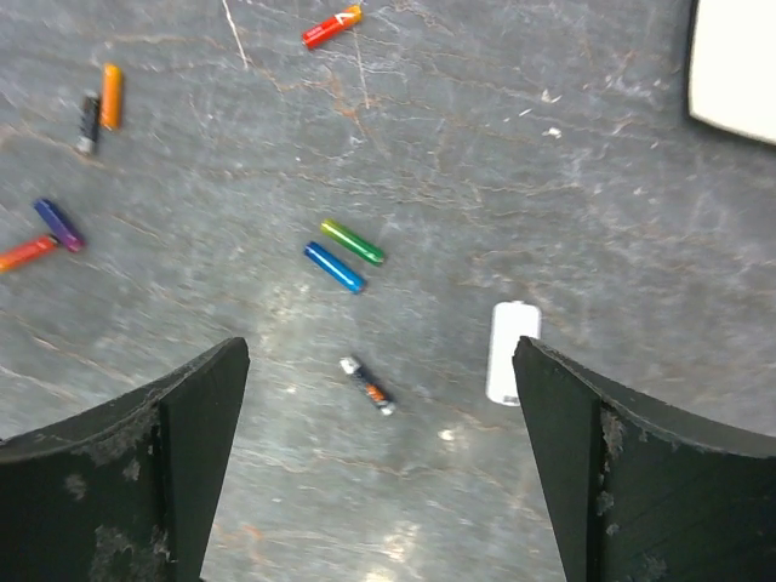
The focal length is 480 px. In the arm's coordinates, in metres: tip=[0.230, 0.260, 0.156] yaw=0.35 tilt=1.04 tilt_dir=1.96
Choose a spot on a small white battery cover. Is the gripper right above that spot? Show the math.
Small white battery cover: at (515, 318)
Where the gripper would land: (398, 358)
Error right in the picture ≈ 0.072 m
Error up in the picture ≈ 0.024 m
Picture right, in the arm's axes = (cos(yaw), sin(yaw)) = (cos(0.35), sin(0.35)) = (0.939, 0.343)
Picture up, in the arm's axes = (-sin(yaw), cos(yaw)) = (-0.343, 0.939)
Move = error right · picture right + error up · picture up = 0.072 · (0.939, 0.343) + 0.024 · (-0.343, 0.939) = (0.059, 0.047) m
Goal = tip + move = (0.230, 0.260) + (0.059, 0.047) = (0.289, 0.307) m
Length of the move = √(0.059² + 0.047²) = 0.075 m
Lined up (within 0.02 m)? 0.075 ≥ 0.02, so no
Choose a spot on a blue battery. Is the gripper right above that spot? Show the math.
Blue battery: at (319, 255)
Where the gripper would land: (398, 358)
Error right in the picture ≈ -0.046 m
Error up in the picture ≈ 0.064 m
Picture right, in the arm's axes = (cos(yaw), sin(yaw)) = (cos(0.35), sin(0.35)) = (0.939, 0.343)
Picture up, in the arm's axes = (-sin(yaw), cos(yaw)) = (-0.343, 0.939)
Move = error right · picture right + error up · picture up = -0.046 · (0.939, 0.343) + 0.064 · (-0.343, 0.939) = (-0.065, 0.044) m
Goal = tip + move = (0.230, 0.260) + (-0.065, 0.044) = (0.165, 0.304) m
Length of the move = √((-0.065)² + 0.044²) = 0.078 m
Lined up (within 0.02 m)? 0.078 ≥ 0.02, so no
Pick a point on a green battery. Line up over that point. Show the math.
Green battery: at (332, 229)
Where the gripper would land: (398, 358)
Error right in the picture ≈ -0.038 m
Error up in the picture ≈ 0.079 m
Picture right, in the arm's axes = (cos(yaw), sin(yaw)) = (cos(0.35), sin(0.35)) = (0.939, 0.343)
Picture up, in the arm's axes = (-sin(yaw), cos(yaw)) = (-0.343, 0.939)
Move = error right · picture right + error up · picture up = -0.038 · (0.939, 0.343) + 0.079 · (-0.343, 0.939) = (-0.063, 0.061) m
Goal = tip + move = (0.230, 0.260) + (-0.063, 0.061) = (0.167, 0.321) m
Length of the move = √((-0.063)² + 0.061²) = 0.088 m
Lined up to begin with (within 0.02 m)? 0.088 ≥ 0.02, so no
